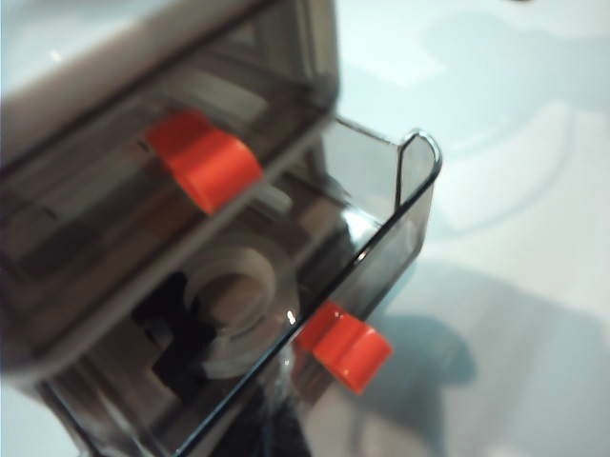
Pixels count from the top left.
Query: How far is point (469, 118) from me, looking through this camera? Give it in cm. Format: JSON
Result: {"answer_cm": 28.8}
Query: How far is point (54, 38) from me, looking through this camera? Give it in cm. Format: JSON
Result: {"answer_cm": 7.6}
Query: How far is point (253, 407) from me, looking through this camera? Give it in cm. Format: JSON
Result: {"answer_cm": 8.6}
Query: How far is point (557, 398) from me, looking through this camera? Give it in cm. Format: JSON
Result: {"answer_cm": 17.5}
